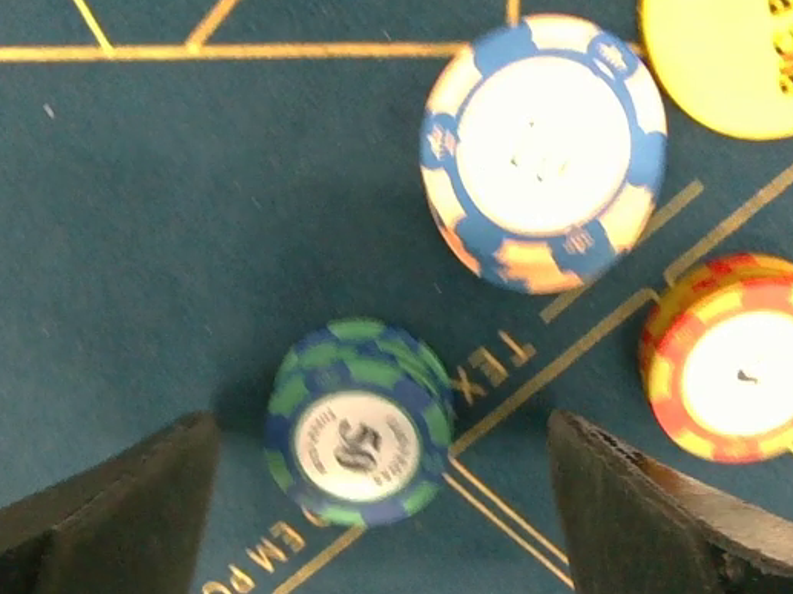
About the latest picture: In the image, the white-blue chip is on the right.
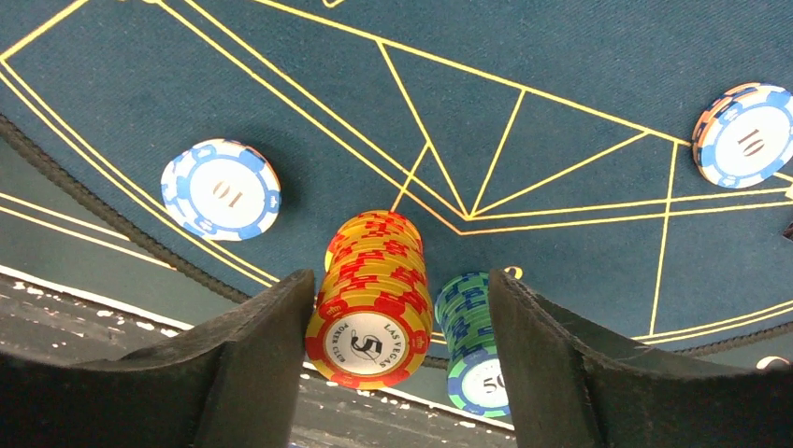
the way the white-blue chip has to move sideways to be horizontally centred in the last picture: right.
